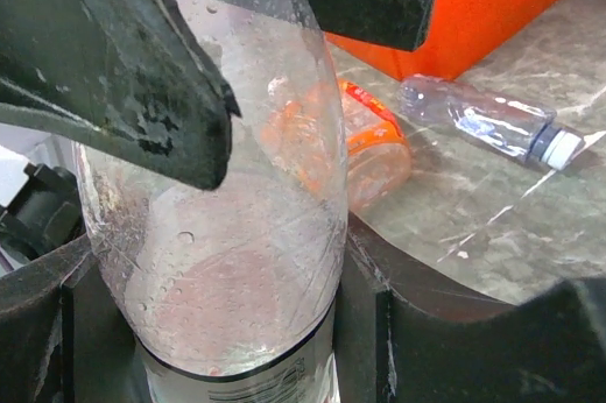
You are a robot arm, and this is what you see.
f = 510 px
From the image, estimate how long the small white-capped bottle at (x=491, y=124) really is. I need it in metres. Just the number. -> 0.174
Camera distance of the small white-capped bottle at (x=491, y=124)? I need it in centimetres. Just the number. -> 45.0
